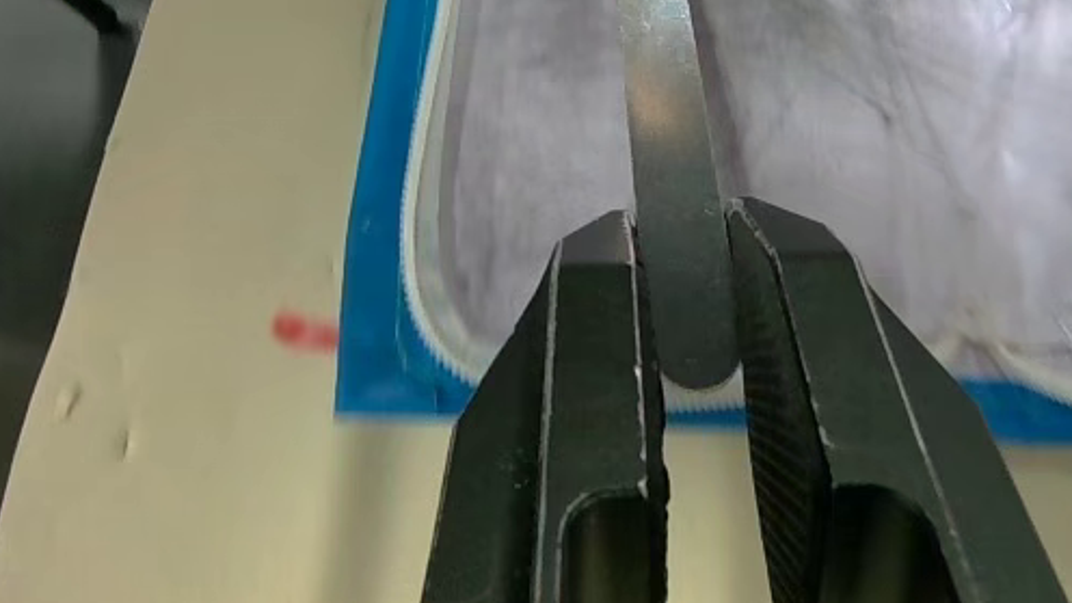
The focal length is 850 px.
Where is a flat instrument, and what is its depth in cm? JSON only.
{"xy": [651, 35], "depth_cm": 12.2}
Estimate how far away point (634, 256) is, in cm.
8.4
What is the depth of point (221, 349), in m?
0.120
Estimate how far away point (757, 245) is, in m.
0.086
